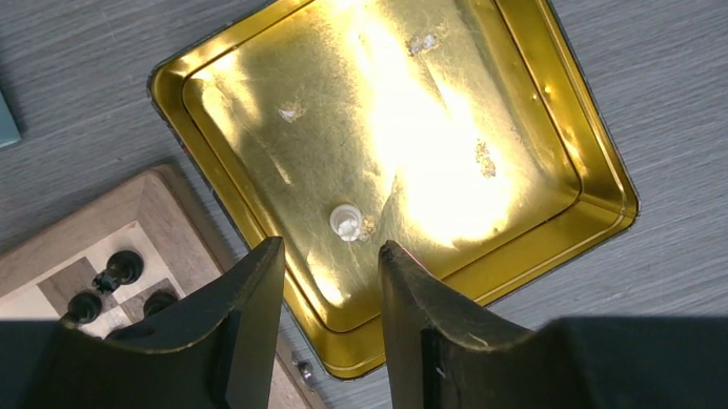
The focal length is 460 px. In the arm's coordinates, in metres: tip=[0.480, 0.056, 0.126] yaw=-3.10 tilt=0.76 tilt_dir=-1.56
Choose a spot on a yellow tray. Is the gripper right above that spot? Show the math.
Yellow tray: at (387, 98)
Spot straight below the gripper: (325, 204)
Gap right in the image ≈ 0.034 m
Gap up in the image ≈ 0.059 m
Image right, in the arm's axes = (cos(yaw), sin(yaw)) = (cos(-3.10), sin(-3.10)) = (-0.999, -0.042)
Image up, in the arm's axes = (-sin(yaw), cos(yaw)) = (0.042, -0.999)
Move = gap right * image right + gap up * image up = 0.034 * (-0.999, -0.042) + 0.059 * (0.042, -0.999) = (-0.031, -0.060) m
New position = tip + move = (0.480, 0.056) + (-0.031, -0.060) = (0.449, -0.004) m
Length of the move = sqrt((-0.031)^2 + (-0.060)^2) = 0.068 m
Lined up (within 0.02 m)? 0.068 >= 0.02, so no
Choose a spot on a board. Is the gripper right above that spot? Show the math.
Board: at (143, 217)
Spot straight below the gripper: (325, 204)
Gap right in the image ≈ -0.092 m
Gap up in the image ≈ -0.003 m
Image right, in the arm's axes = (cos(yaw), sin(yaw)) = (cos(-3.10), sin(-3.10)) = (-0.999, -0.042)
Image up, in the arm's axes = (-sin(yaw), cos(yaw)) = (0.042, -0.999)
Move = gap right * image right + gap up * image up = -0.092 * (-0.999, -0.042) + (-0.003) * (0.042, -0.999) = (0.092, 0.007) m
New position = tip + move = (0.480, 0.056) + (0.092, 0.007) = (0.572, 0.063) m
Length of the move = sqrt(0.092^2 + 0.007^2) = 0.092 m
Lined up (within 0.02 m)? 0.092 >= 0.02, so no
